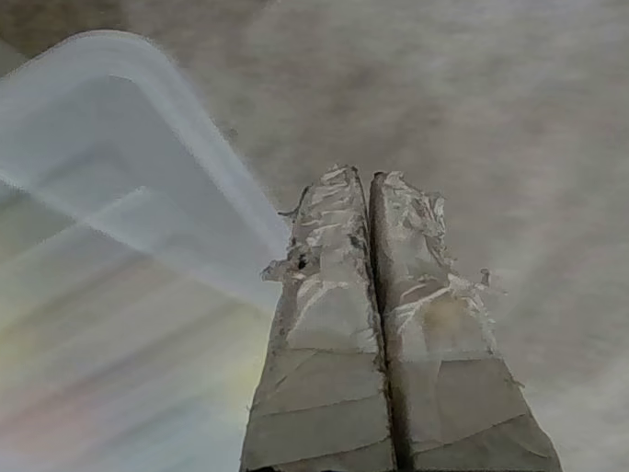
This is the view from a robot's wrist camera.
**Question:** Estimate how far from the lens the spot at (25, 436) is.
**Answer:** 32.5 cm.

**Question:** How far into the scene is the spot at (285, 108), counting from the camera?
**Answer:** 25.6 cm.

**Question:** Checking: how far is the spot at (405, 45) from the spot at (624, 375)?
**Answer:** 37.1 cm.

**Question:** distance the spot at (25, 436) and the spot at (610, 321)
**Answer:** 39.7 cm.

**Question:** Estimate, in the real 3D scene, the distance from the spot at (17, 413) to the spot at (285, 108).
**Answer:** 21.1 cm.

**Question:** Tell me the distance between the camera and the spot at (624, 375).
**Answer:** 48.7 cm.

